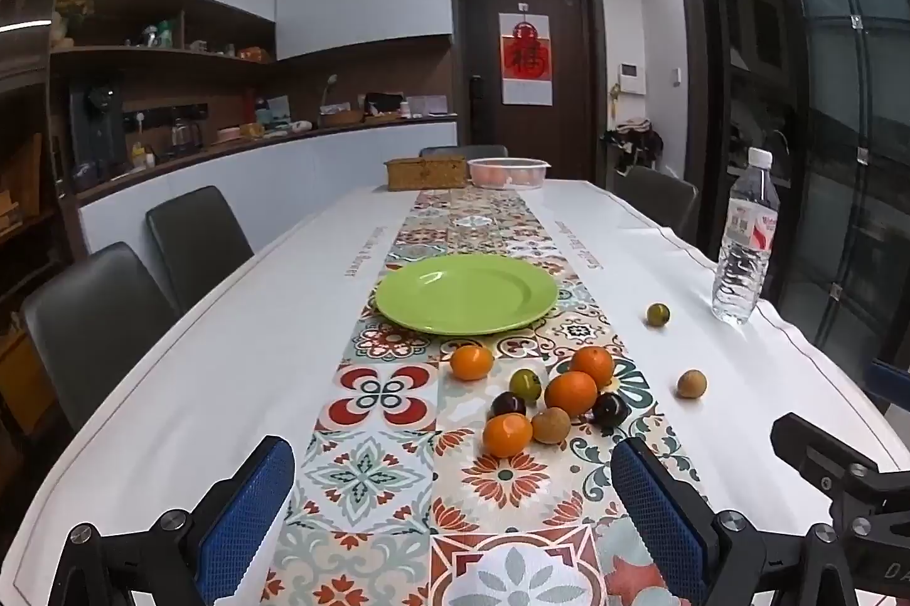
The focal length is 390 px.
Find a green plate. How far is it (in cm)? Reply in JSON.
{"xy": [465, 293], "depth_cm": 48.3}
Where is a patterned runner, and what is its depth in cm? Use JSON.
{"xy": [395, 468], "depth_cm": 25.8}
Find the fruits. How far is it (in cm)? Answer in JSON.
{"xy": [526, 384], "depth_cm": 29.8}
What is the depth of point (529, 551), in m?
0.196
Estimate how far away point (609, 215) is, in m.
0.848
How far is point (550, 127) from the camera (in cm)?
228.1
